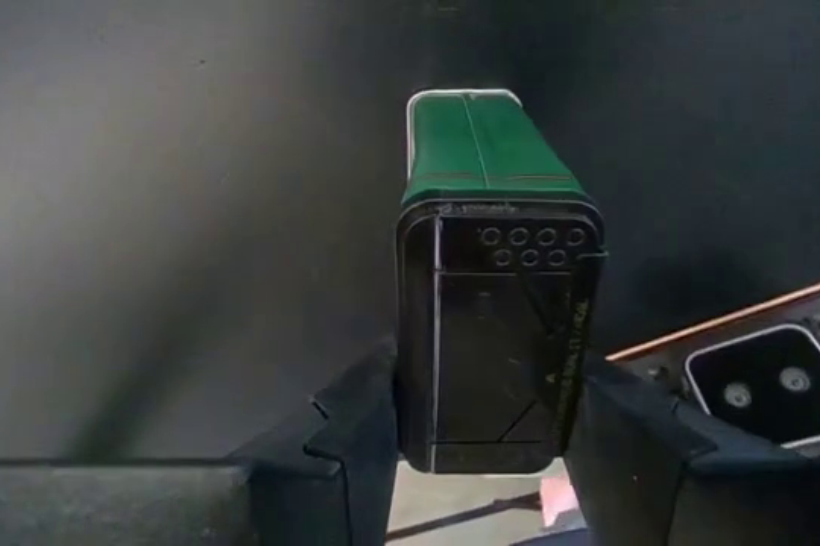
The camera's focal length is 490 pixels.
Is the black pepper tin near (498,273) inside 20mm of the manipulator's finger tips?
No.
